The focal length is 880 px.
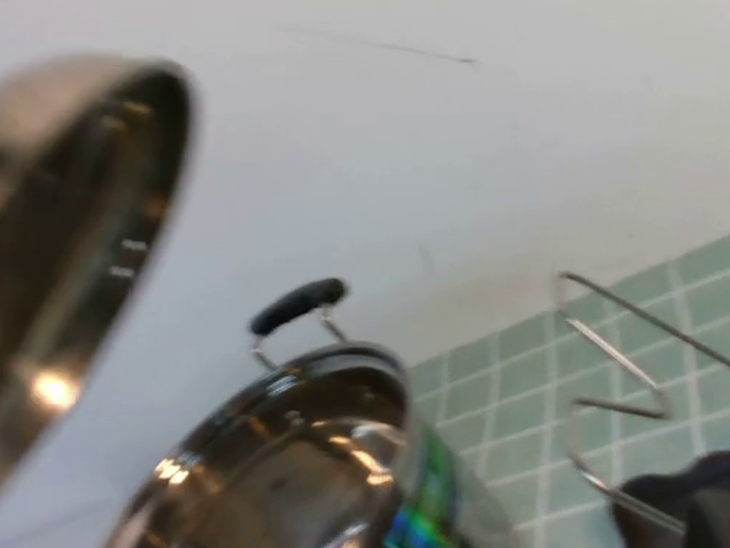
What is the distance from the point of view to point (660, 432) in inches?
18.64

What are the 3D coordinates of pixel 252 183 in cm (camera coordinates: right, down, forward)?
(-8.6, -6.9, 68.1)

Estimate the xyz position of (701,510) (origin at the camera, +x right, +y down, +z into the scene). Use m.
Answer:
(0.042, 0.030, 0.108)

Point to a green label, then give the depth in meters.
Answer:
(425, 534), 0.409 meters

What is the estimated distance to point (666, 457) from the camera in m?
0.46

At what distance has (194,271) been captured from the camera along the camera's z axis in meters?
0.74

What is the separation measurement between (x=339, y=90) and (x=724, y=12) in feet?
0.84

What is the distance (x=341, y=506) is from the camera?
57.2 cm

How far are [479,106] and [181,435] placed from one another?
1.438ft

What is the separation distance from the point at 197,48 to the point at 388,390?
279 millimetres

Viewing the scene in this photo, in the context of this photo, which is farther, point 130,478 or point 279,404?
point 130,478

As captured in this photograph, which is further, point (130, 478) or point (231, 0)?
point (130, 478)

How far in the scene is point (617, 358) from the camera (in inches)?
21.12

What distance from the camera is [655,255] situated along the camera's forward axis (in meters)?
0.65

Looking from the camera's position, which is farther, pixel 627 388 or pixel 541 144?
pixel 541 144

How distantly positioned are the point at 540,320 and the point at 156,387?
14.97 inches

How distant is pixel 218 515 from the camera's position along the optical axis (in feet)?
1.88

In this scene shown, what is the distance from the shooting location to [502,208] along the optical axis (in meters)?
0.67
